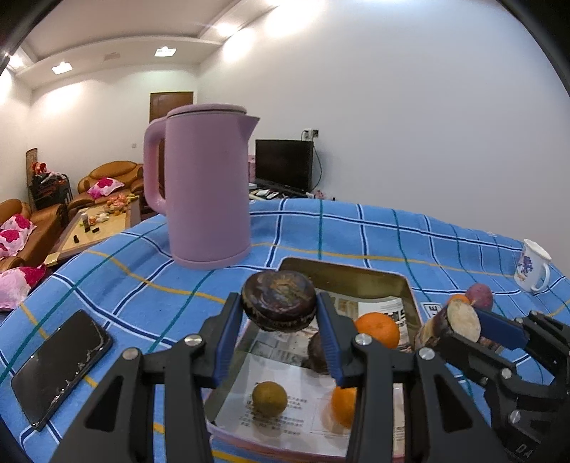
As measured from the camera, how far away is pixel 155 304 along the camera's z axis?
0.721ft

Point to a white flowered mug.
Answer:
(533, 265)

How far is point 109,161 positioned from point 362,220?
420.0cm

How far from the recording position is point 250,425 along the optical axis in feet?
0.376

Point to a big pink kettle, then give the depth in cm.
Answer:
[207, 185], 26.3 cm

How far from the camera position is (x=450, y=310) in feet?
0.320

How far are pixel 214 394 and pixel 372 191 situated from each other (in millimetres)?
1621

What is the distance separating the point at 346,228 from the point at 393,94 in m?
1.403

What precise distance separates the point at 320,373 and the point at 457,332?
116mm

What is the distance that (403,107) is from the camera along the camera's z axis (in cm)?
108.4

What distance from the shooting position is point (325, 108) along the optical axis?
5.070 feet

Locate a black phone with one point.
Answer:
(61, 363)

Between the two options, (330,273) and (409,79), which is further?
(409,79)

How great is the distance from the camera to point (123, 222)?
1290 mm

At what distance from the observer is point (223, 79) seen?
2.530 meters

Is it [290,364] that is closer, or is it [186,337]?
[186,337]

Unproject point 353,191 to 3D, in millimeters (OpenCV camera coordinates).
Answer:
(584, -409, 1600)

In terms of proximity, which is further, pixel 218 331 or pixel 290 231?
pixel 290 231

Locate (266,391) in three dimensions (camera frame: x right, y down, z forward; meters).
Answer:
(-0.009, 0.101, 0.124)

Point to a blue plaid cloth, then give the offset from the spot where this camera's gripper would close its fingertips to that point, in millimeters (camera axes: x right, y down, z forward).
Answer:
[356, 232], offset (141, -56, 246)

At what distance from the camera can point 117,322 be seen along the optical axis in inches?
7.19
